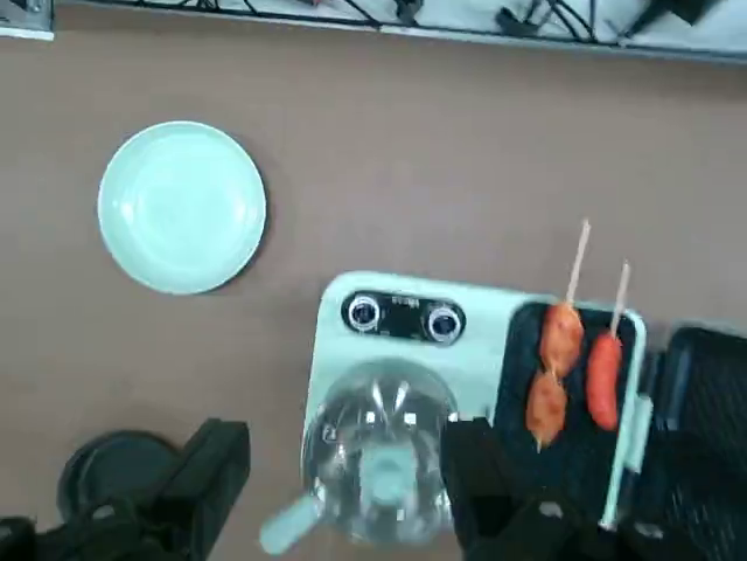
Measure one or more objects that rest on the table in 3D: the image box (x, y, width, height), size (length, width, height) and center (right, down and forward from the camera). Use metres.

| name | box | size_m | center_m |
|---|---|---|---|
| mint green breakfast machine | [260, 271, 391, 283] | [0.374, 0.263, 0.179] | [0.092, 0.133, 0.451] |
| mint green plate | [98, 122, 168, 173] | [0.194, 0.188, 0.023] | [-0.222, -0.084, 0.532] |

